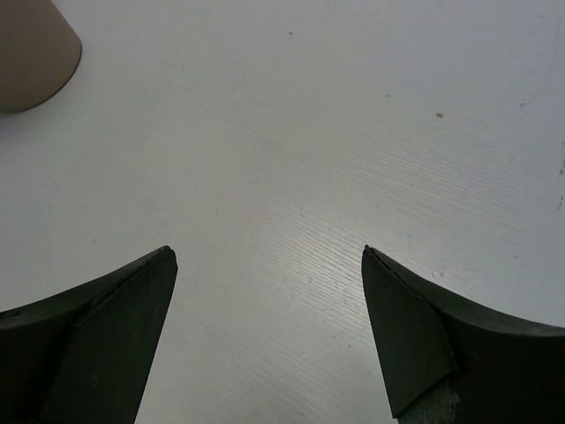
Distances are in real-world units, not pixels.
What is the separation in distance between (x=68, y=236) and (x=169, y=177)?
12.8 cm

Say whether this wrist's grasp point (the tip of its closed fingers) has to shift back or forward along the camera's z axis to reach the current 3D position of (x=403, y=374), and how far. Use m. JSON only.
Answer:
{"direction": "back", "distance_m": 0.048}

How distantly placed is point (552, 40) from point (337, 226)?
28.6 cm

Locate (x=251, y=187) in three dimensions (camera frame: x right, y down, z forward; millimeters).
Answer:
(-32, -30, 349)

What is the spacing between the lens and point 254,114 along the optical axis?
1.260ft

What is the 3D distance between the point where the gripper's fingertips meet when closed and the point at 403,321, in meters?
0.066

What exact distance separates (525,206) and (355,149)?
15.4 centimetres

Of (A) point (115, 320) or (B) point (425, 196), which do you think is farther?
(B) point (425, 196)

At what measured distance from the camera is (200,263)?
1.080 feet

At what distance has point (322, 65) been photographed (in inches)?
15.35

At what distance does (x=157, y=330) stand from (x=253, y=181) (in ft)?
0.779

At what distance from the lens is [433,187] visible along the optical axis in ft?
1.014

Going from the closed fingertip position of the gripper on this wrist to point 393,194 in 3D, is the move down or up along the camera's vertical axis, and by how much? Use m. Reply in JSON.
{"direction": "up", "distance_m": 0.037}

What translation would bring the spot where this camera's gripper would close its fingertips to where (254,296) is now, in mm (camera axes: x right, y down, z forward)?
(-19, 53, 157)

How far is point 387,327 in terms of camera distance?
11.6 centimetres

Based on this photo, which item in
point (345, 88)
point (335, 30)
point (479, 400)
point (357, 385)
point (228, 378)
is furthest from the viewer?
point (335, 30)

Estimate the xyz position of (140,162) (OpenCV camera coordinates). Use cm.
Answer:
(-16.2, -6.2, 39.3)

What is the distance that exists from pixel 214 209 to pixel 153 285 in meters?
0.230

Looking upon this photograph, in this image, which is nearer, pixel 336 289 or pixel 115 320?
pixel 115 320

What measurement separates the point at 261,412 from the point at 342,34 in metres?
0.399

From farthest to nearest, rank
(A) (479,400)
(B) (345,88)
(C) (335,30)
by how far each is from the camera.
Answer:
(C) (335,30) > (B) (345,88) > (A) (479,400)

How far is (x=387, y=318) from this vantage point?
0.379ft

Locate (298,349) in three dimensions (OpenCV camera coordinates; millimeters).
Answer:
(13, 108, 281)

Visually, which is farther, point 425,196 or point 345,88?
point 345,88

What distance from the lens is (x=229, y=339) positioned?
29.6 centimetres

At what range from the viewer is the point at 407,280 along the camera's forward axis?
0.344 ft

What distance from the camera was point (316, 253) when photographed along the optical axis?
1.014 ft
